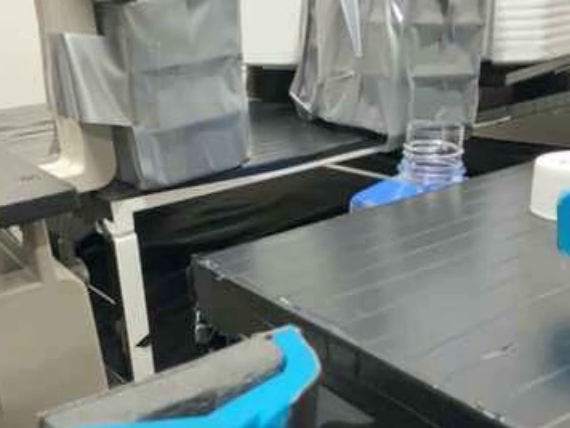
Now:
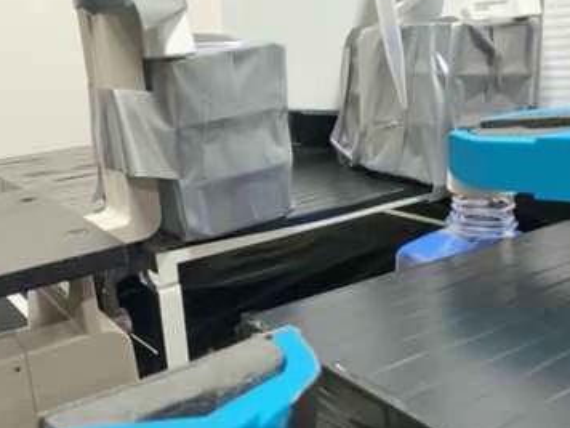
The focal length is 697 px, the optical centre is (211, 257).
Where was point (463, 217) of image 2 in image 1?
[414, 163]
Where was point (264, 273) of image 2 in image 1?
[227, 231]
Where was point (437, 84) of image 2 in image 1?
[392, 33]
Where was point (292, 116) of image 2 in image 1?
[251, 70]
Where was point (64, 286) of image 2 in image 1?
[17, 233]
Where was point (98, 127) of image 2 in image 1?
[50, 73]
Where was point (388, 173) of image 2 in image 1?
[345, 125]
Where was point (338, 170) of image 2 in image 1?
[296, 124]
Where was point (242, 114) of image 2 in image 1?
[196, 61]
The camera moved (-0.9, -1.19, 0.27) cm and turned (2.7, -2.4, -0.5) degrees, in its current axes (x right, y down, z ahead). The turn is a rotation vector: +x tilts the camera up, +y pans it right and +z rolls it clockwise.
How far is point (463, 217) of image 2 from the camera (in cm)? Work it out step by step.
Match in image 1: (414, 163)
Lens distortion: small
Corrected for the turn = (414, 163) rotated by (-2.7, 2.4, 0.5) degrees = (446, 197)
Parallax in y = 197 - 217 = -20 px
Pixels from centre = 197 - 257 = -60 px
Depth = (focal length * move down - pixels from centre * move ahead) / parallax = (697 * (-1.19) - (-60) * 0.27) / (-20) = (-829.43 - (-16.2)) / (-20) = -813.23 / (-20) = 40.7 cm
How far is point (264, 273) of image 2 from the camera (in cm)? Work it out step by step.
Match in image 1: (227, 231)
Lens distortion: small
Corrected for the turn = (227, 231) rotated by (-2.7, 2.4, 0.5) degrees = (256, 264)
Parallax in y = 264 - 273 = -9 px, too small to triangulate
Depth by eye ~ 84.7 cm
